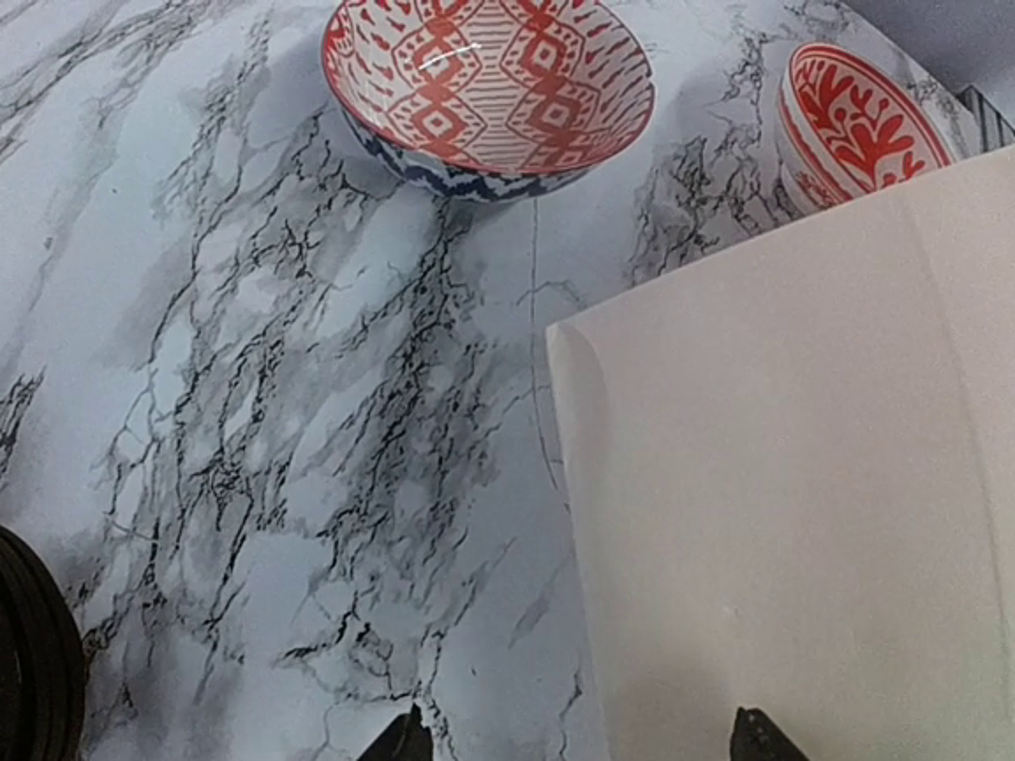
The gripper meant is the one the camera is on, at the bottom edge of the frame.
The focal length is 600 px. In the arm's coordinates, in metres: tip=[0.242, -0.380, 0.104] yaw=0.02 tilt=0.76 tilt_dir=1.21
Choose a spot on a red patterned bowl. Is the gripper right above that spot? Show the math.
Red patterned bowl: pixel (483, 97)
Spot straight below the gripper: (485, 675)
Offset right in the picture ≈ -0.011 m
Offset up in the picture ≈ 0.222 m
Picture right, in the arm's axes = (cos(yaw), sin(yaw)) = (cos(0.02), sin(0.02)) = (1.000, 0.020)
Picture up, in the arm's axes = (-sin(yaw), cos(yaw)) = (-0.020, 1.000)
Move = offset right · picture right + offset up · picture up = -0.011 · (1.000, 0.020) + 0.222 · (-0.020, 1.000) = (-0.015, 0.222) m
New position = tip + move = (0.242, -0.380) + (-0.015, 0.222) = (0.227, -0.158) m
Length of the move = √((-0.015)² + 0.222²) = 0.223 m
Lined up (within 0.02 m)? 0.223 ≥ 0.02, so no
